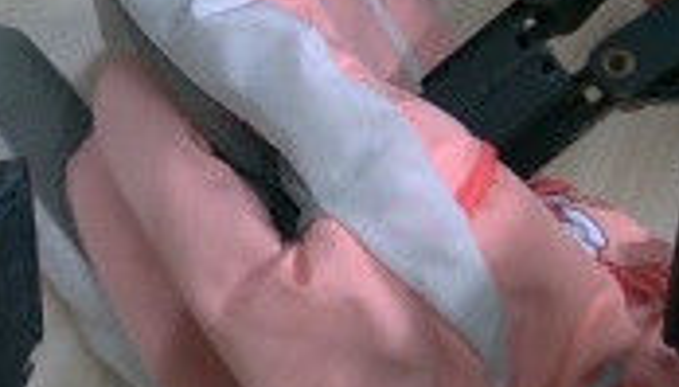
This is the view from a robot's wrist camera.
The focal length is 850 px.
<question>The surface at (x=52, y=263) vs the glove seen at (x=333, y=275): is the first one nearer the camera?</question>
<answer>No</answer>
